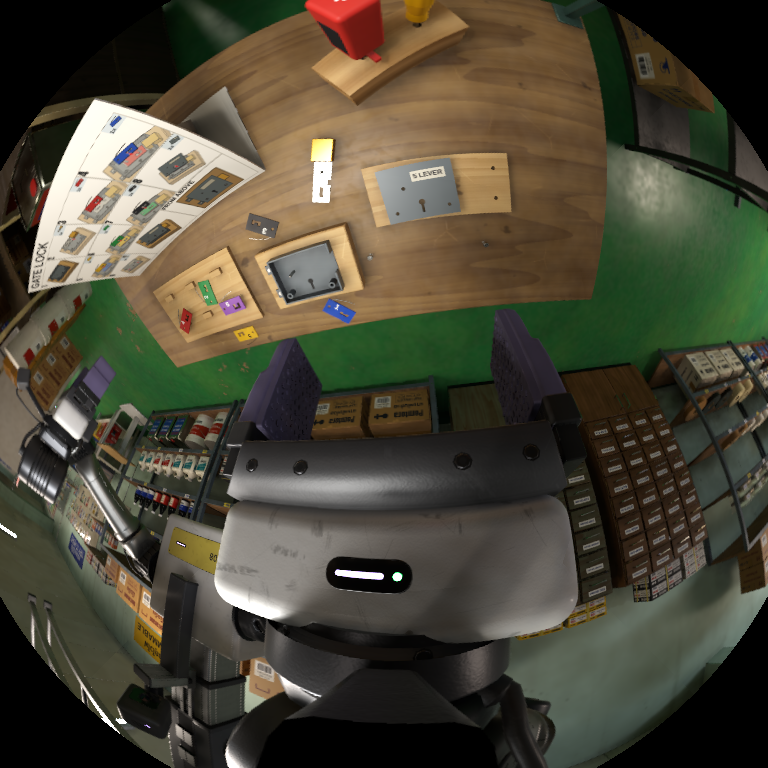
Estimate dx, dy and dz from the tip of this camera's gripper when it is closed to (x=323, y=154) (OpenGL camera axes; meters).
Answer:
(-0.094, 0.315, -0.143)

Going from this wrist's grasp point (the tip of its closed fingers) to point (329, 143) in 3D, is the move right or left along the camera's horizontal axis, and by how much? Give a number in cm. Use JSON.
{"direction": "left", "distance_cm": 8.4}

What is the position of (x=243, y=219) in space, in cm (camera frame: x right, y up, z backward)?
(-24.6, 28.8, -35.5)

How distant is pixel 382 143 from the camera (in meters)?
0.27

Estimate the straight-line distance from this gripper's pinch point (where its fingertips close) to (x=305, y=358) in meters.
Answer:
0.05

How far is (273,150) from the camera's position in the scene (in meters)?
0.27

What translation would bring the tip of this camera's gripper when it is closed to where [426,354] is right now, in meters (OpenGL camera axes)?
(0.271, 0.176, -1.574)

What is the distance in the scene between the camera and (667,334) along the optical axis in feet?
4.27

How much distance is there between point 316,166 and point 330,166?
0.072 ft

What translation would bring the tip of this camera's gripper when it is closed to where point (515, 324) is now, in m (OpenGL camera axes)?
(0.047, 0.008, 0.033)

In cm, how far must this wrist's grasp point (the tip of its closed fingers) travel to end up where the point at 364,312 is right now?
39.7

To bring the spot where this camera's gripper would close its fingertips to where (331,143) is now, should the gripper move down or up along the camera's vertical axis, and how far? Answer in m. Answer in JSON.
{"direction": "up", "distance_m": 0.325}

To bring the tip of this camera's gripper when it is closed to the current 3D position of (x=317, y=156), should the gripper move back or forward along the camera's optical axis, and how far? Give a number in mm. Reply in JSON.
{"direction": "forward", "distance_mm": 144}

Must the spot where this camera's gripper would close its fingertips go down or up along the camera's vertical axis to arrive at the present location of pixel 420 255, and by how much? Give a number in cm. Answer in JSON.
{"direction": "up", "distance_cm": 20.3}

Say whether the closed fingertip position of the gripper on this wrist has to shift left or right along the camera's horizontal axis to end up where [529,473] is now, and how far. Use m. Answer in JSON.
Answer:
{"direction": "right", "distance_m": 0.028}

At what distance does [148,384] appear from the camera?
2.11 m

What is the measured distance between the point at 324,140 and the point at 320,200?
102 mm

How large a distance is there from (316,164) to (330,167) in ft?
0.07

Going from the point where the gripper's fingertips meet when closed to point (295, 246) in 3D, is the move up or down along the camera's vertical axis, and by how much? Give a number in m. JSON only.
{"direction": "up", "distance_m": 0.208}

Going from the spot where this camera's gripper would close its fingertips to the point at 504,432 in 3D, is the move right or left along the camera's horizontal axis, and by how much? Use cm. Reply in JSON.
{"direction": "right", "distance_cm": 2.4}
